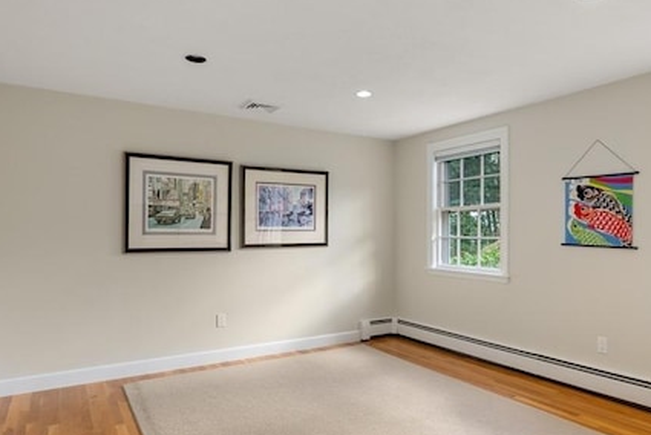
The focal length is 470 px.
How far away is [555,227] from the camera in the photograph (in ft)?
12.9

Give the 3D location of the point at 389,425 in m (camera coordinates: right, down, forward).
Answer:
(0.42, 1.34, 2.97)

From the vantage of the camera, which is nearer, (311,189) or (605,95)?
(605,95)

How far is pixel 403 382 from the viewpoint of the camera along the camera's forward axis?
3.84 m

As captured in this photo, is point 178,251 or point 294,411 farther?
point 178,251

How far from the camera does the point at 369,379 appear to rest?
3.95 m

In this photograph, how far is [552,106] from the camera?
397 cm

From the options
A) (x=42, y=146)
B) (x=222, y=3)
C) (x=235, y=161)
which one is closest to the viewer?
(x=222, y=3)

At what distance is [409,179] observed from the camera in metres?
5.56

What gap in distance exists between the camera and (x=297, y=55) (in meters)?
3.15

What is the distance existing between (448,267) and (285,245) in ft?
5.84

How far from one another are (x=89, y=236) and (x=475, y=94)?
134 inches

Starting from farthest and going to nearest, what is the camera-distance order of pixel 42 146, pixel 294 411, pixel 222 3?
pixel 42 146, pixel 294 411, pixel 222 3

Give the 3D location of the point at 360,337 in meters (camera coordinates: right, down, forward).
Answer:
(0.41, 1.40, 5.40)

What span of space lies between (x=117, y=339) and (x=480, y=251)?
3.50 metres

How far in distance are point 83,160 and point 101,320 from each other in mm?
1350

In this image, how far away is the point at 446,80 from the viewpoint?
357 cm

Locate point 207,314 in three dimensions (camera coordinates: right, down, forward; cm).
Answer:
(-111, 93, 453)

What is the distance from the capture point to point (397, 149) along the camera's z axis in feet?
19.0

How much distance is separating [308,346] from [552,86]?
3.39m

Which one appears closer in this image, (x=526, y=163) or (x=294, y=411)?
(x=294, y=411)

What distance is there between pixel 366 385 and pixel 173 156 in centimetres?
263

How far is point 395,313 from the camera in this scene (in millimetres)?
5744
